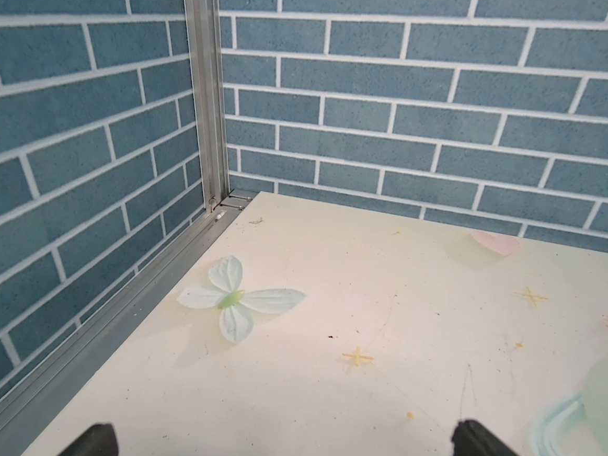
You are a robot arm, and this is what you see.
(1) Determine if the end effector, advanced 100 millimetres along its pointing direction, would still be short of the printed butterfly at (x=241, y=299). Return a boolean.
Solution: true
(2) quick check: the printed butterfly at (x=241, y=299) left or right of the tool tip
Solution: left
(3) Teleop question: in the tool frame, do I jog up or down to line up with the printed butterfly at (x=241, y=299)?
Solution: down
